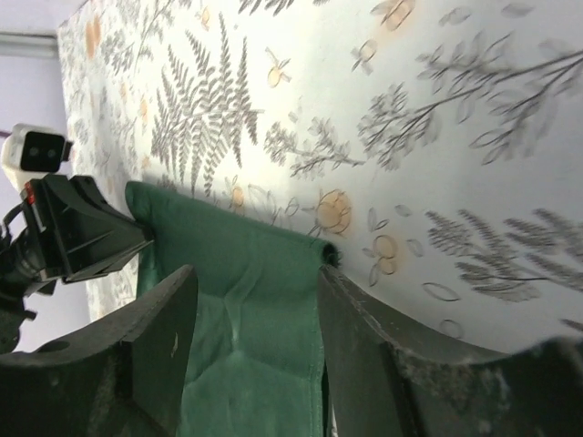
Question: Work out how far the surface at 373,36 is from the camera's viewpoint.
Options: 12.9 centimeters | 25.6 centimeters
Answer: 12.9 centimeters

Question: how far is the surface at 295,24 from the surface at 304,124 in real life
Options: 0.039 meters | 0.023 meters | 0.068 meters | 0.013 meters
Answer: 0.039 meters

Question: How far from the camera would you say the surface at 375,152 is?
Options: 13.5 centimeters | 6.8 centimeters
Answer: 13.5 centimeters

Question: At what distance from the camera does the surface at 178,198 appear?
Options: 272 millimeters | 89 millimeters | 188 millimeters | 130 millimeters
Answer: 272 millimeters

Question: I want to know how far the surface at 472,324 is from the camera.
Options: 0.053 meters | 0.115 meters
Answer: 0.115 meters

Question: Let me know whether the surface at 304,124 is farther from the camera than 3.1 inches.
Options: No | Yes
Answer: Yes

